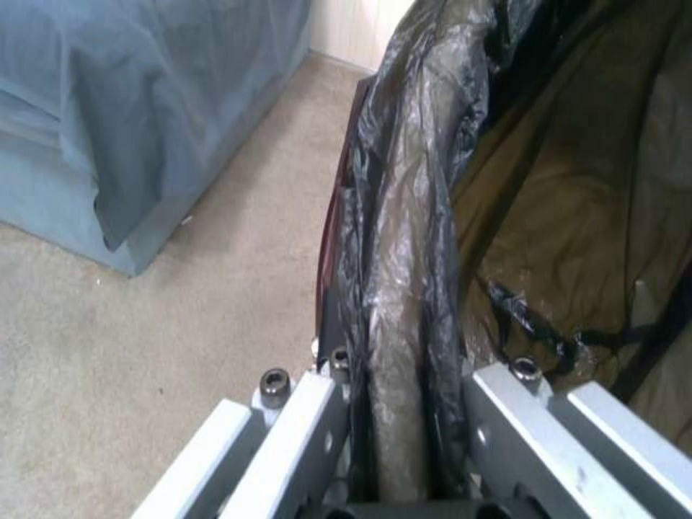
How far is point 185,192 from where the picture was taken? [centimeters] 44 centimeters
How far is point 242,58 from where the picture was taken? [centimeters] 56 centimeters
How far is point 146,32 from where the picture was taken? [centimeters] 35 centimeters
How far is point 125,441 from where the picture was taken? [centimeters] 41 centimeters
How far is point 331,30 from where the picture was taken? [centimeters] 101 centimeters
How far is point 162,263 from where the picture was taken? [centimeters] 55 centimeters
